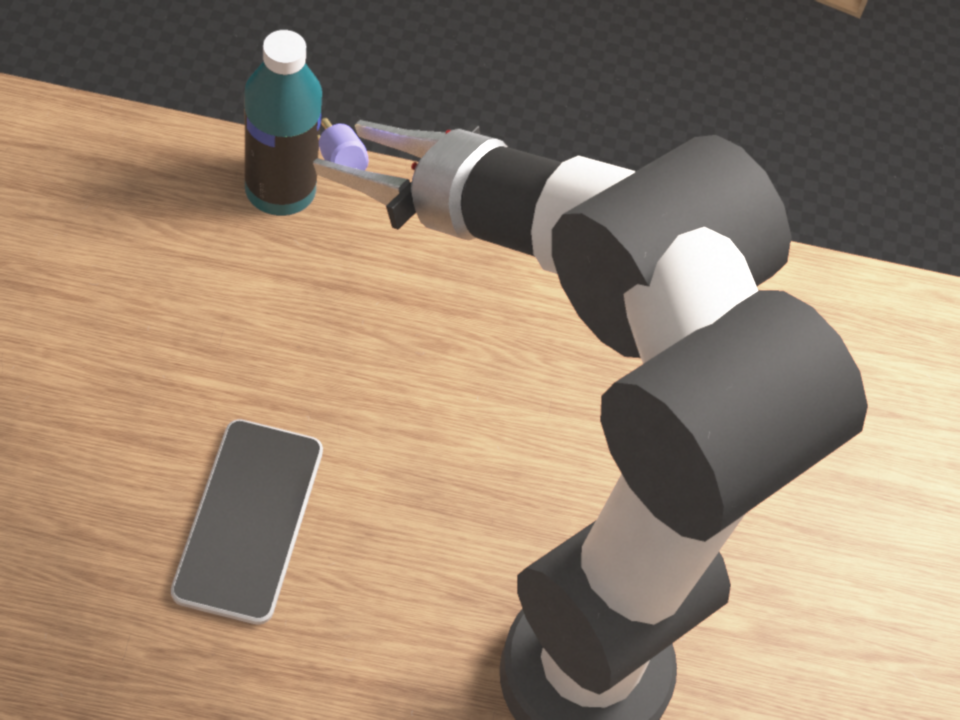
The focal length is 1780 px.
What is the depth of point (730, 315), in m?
0.888
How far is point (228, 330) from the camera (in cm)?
134.4
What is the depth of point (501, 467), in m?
1.310
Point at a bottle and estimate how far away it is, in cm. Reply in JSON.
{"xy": [282, 128], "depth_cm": 131.1}
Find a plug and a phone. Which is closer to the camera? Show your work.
Plug: at (342, 146), depth: about 110.1 cm
Phone: at (247, 522), depth: about 125.5 cm
Depths: 110.1 < 125.5
Closer to the camera: plug
